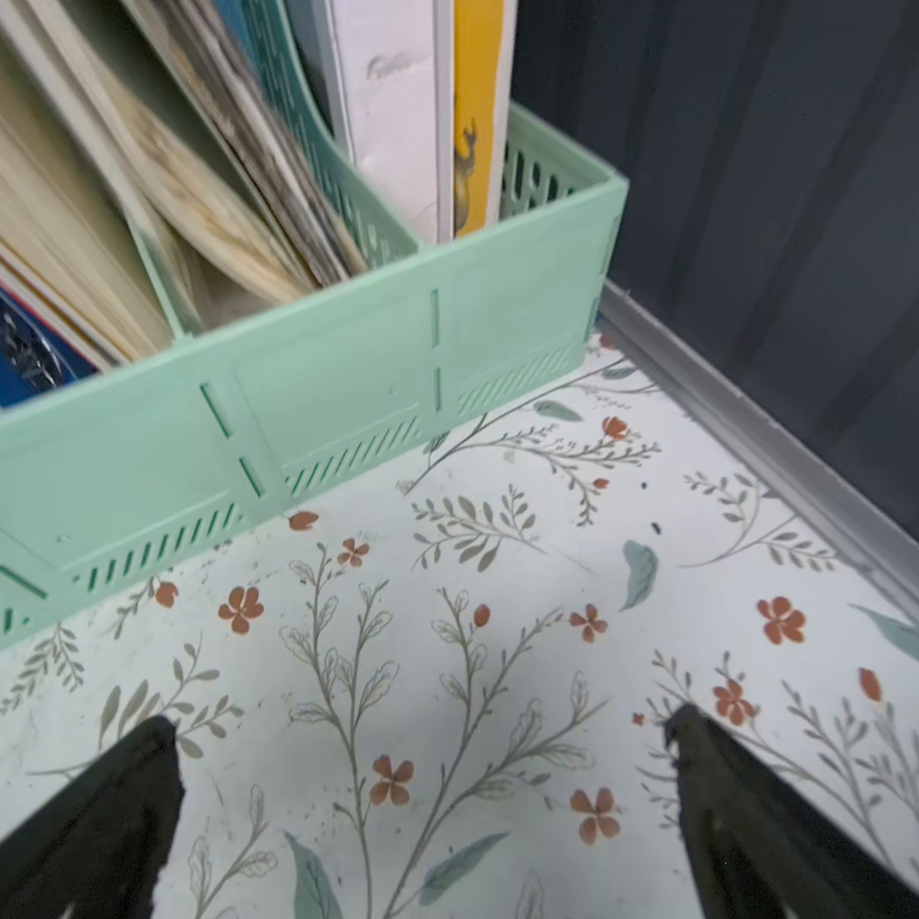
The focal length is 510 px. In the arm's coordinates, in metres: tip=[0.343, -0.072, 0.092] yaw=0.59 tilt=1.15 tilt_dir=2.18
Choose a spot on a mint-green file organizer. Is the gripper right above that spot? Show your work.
Mint-green file organizer: at (166, 476)
Spot straight below the gripper: (447, 810)
Offset right in the picture ~ -0.099 m
Offset up in the picture ~ 0.088 m
Picture right, in the arm's axes = (cos(yaw), sin(yaw)) = (cos(0.59), sin(0.59)) = (0.831, 0.556)
Picture up, in the arm's axes = (-sin(yaw), cos(yaw)) = (-0.556, 0.831)
Move = offset right * picture right + offset up * picture up = -0.099 * (0.831, 0.556) + 0.088 * (-0.556, 0.831) = (-0.131, 0.018) m
Target = tip + move = (0.343, -0.072) + (-0.131, 0.018) = (0.212, -0.054) m
Distance to move = sqrt((-0.131)**2 + 0.018**2) = 0.132 m
Lined up (within 0.02 m)? 0.132 >= 0.02, so no
